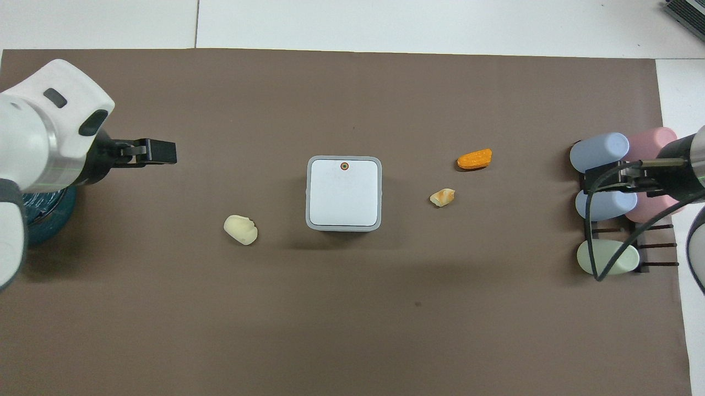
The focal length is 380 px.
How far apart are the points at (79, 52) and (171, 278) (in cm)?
60.8
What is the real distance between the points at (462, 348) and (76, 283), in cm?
87.9
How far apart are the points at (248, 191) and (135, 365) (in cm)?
44.4
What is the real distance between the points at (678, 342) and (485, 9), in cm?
90.5
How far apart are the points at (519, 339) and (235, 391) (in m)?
0.637
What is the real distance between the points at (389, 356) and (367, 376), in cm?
6.4
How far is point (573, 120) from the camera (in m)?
0.912
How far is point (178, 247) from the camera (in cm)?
85.3
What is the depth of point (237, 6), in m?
0.948
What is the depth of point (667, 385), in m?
0.824
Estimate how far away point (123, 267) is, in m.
0.848
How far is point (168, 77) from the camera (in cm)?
92.3
